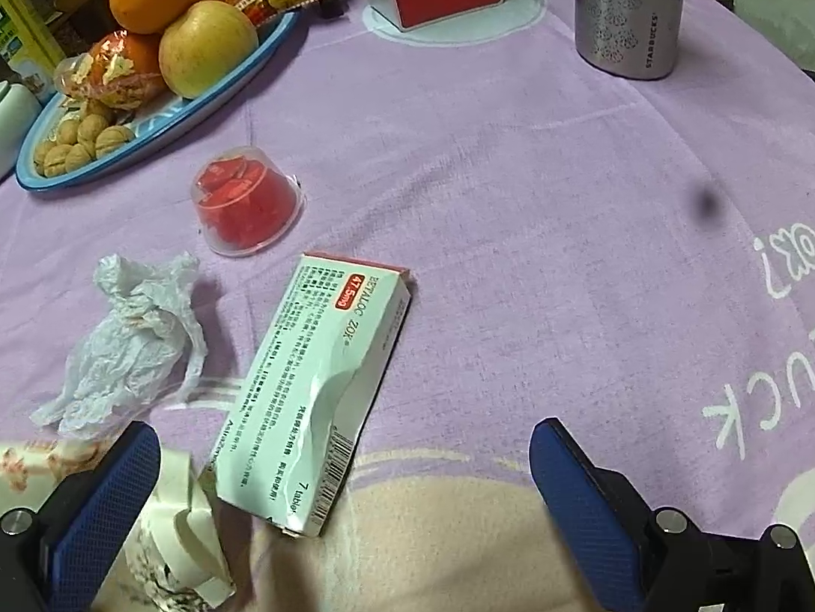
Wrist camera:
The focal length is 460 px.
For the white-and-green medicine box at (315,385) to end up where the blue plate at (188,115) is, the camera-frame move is 9.8 centimetres left, 15.3 centimetres up and 13.2 centimetres forward.
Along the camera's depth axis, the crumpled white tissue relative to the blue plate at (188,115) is closer.
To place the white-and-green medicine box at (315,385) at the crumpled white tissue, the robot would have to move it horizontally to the left in the image.
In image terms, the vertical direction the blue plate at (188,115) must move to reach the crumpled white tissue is down.
